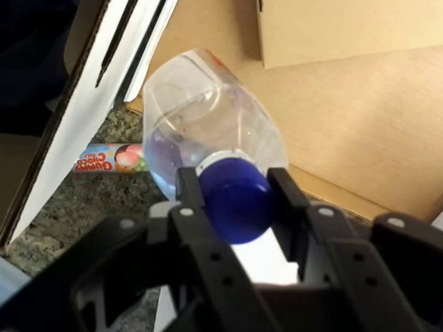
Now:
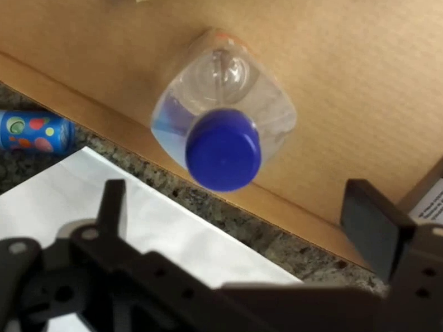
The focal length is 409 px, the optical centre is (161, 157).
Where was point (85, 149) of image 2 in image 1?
hidden
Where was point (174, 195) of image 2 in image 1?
hidden
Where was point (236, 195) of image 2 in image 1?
[330, 196]
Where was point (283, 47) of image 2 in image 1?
[361, 91]
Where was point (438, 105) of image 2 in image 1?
out of view
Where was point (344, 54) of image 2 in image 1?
[403, 94]
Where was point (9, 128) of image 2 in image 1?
hidden
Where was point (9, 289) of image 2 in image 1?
on the gripper
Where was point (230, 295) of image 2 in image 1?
on the gripper
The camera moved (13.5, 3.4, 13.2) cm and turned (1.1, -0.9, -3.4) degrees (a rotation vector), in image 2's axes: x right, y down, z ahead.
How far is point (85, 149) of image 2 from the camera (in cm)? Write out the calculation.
Same point in image 1: hidden, so can't triangulate
Estimated depth ≈ 32.9 cm
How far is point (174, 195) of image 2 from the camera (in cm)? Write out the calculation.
Same point in image 1: hidden, so can't triangulate
Estimated depth ≈ 34.0 cm
